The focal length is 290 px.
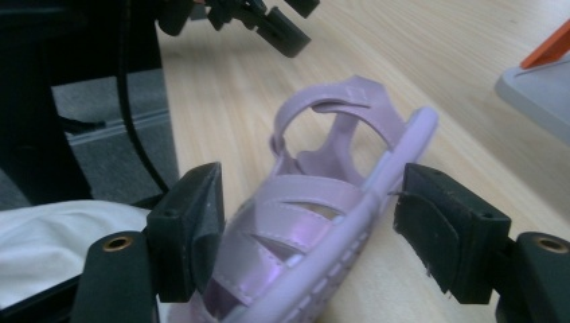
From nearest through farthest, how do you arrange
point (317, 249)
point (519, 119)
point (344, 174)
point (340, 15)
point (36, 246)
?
1. point (317, 249)
2. point (344, 174)
3. point (36, 246)
4. point (519, 119)
5. point (340, 15)

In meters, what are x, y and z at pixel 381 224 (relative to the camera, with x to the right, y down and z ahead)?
(0.056, 0.037, 0.171)

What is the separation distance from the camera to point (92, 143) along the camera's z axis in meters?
1.003

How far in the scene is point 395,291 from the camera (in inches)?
5.75

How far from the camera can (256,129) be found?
22.6cm

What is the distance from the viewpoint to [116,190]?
0.875 metres

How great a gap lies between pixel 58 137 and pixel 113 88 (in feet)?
3.382

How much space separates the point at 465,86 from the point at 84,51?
1246mm

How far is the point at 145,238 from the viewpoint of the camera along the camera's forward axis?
6.4 cm

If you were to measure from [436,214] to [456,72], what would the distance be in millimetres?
246

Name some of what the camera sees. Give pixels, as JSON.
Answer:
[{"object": "sandal", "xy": [316, 202]}]

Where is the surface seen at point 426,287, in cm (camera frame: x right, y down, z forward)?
(7.2, 6.4, 14.7)

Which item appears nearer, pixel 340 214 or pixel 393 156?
pixel 340 214

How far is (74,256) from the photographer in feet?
0.656

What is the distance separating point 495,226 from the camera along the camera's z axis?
64mm

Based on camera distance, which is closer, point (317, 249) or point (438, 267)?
point (438, 267)

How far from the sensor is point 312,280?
0.094 metres

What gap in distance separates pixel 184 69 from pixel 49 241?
0.182m
